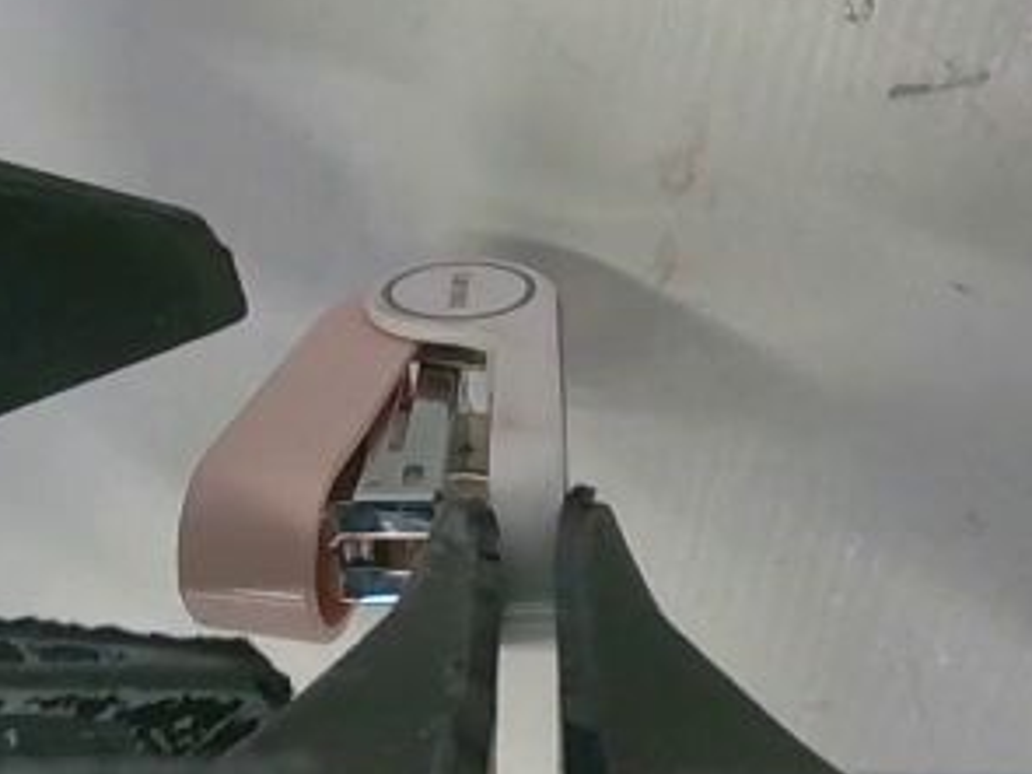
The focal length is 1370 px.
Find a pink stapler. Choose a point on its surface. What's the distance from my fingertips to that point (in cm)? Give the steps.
Where the fingertips would meet: at (534, 535), depth: about 14.9 cm
Pink stapler: at (421, 397), depth: about 16.9 cm
Forward = object depth - fingertip depth = 16.9 - 14.9 = 2.0 cm
Right of the fingertips: about -1.4 cm
Down from the fingertips: about -1.5 cm
Straight-line distance = sqrt(forward^2 + right^2 + down^2) = sqrt(2.0^2 + (-1.4)^2 + (-1.5)^2) = 2.9 cm
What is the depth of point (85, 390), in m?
0.281
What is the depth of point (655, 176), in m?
0.193
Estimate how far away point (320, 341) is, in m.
0.176
